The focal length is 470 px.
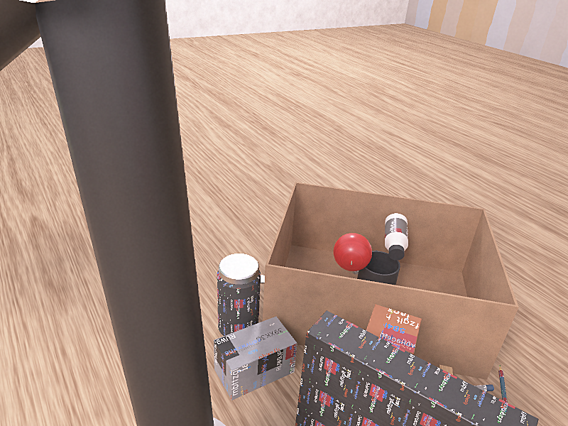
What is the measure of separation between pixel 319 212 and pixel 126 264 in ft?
2.563

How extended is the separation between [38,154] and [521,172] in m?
1.528

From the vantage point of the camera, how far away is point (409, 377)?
1.833ft

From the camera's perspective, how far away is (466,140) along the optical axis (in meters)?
1.742

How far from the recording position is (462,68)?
265.0cm

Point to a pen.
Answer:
(503, 385)

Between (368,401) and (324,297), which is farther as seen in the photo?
(324,297)

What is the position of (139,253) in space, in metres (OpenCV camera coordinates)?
(-0.087, 0.025, 0.284)

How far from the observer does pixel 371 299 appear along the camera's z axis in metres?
0.768

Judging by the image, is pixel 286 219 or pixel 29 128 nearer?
pixel 286 219

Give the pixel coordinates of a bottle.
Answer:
(396, 236)

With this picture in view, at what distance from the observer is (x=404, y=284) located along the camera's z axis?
39.86 inches

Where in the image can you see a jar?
(238, 292)

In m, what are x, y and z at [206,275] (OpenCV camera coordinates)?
(-0.166, 0.133, 1.003)

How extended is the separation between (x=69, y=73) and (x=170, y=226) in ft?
0.336

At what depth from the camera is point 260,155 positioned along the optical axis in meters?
1.526

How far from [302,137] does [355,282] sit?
992 millimetres

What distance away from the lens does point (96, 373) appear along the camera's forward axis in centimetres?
77.7

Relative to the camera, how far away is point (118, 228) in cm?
27.5

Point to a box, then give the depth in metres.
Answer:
(254, 356), 0.733 metres

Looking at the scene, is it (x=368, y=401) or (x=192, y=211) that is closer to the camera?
(x=368, y=401)
